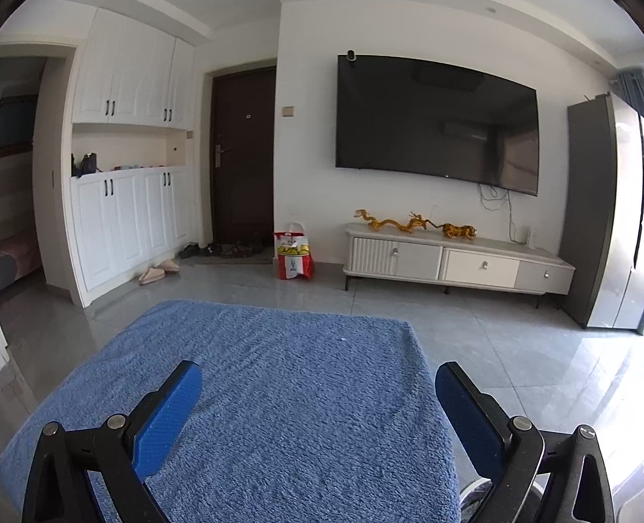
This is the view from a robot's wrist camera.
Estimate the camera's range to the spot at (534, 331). 1284 mm.
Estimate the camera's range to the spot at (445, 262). 1649 mm.
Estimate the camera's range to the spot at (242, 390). 349 mm.
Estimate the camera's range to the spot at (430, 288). 1880 mm.
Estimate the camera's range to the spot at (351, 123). 1715 mm.
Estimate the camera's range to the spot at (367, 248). 1720 mm.
